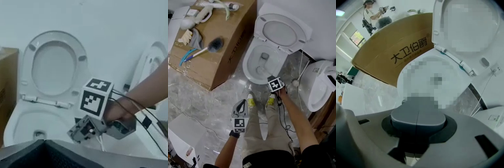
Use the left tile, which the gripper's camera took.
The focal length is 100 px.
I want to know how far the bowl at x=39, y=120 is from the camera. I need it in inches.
About 24.1 in.
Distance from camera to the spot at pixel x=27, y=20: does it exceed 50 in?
No.
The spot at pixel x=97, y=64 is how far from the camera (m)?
0.884 m from the camera.
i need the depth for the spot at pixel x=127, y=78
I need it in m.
I'd estimate 1.022 m.
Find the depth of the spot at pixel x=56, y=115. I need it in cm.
About 61.9 cm from the camera.
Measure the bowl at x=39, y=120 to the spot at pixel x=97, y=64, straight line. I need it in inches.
About 24.5 in, straight-line.
